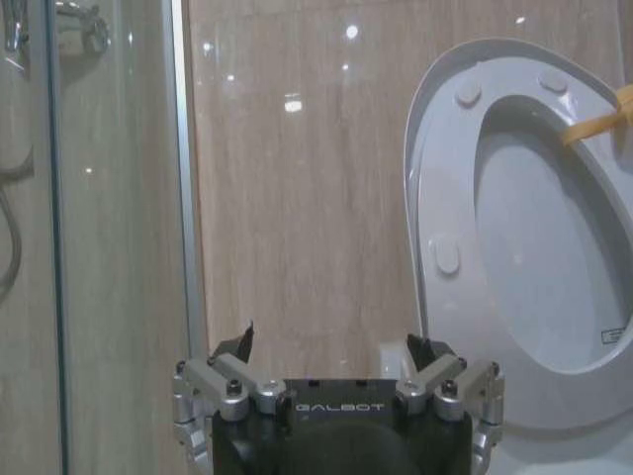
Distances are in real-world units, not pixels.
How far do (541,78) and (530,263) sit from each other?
0.712 ft

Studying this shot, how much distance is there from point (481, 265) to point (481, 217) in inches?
4.63

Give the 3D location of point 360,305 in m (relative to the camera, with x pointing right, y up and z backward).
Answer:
(0.091, -0.102, -0.717)

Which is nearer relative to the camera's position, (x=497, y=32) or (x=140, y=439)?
(x=140, y=439)

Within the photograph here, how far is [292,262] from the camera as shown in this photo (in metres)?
0.721

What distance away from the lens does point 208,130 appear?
739 mm

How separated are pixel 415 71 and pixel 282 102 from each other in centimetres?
33.1

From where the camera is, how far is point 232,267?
71.4 cm

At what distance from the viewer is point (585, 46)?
0.803 meters

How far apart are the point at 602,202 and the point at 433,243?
0.900 ft

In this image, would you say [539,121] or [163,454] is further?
[163,454]

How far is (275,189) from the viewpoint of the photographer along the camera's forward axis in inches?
28.93

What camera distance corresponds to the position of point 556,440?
441 mm

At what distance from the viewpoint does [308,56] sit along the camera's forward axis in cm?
77.1

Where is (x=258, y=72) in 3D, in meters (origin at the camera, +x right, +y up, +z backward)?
(-0.144, 0.305, -0.760)

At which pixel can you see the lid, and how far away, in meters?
(534,257), 0.497 meters

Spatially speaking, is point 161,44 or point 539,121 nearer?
point 539,121

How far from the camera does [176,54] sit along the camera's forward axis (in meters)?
0.698
